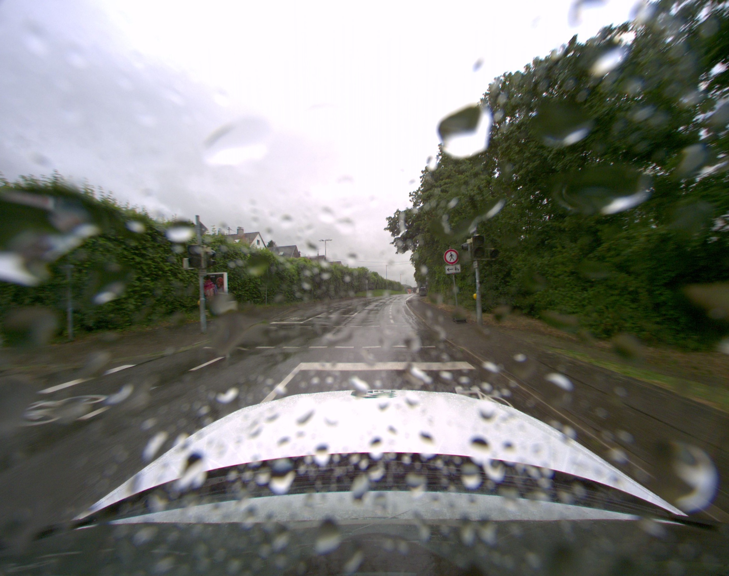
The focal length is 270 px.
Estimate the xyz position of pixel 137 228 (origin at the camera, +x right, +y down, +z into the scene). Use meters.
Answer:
(-8.03, -1.99, 9.42)

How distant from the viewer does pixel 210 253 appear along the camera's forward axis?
369 inches

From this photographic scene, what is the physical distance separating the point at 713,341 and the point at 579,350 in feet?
8.19

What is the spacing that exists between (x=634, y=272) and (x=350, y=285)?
39.2m

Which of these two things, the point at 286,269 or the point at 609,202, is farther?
the point at 286,269

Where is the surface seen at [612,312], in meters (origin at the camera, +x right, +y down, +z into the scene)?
(6.01, 0.63, 6.75)

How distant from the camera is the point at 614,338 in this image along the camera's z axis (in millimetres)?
7002

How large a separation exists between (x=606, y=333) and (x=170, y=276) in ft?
49.0

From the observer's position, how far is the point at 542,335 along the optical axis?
766cm

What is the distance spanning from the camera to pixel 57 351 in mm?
6839

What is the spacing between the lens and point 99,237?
8.31m

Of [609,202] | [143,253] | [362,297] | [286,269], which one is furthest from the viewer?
[362,297]

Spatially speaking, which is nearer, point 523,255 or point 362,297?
point 523,255

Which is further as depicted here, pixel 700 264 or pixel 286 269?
pixel 286 269

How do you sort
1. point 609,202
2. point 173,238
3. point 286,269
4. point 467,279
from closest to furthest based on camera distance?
point 609,202, point 173,238, point 467,279, point 286,269

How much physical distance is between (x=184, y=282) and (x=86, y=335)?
14.2 feet

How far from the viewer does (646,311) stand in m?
6.39

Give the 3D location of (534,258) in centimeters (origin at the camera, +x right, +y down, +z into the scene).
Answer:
(592, -99, 978)

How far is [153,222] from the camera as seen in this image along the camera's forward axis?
1016 cm

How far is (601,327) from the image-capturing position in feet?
23.3

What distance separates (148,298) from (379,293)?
5259cm

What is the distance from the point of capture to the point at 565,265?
825 cm

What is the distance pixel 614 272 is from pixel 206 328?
12484mm
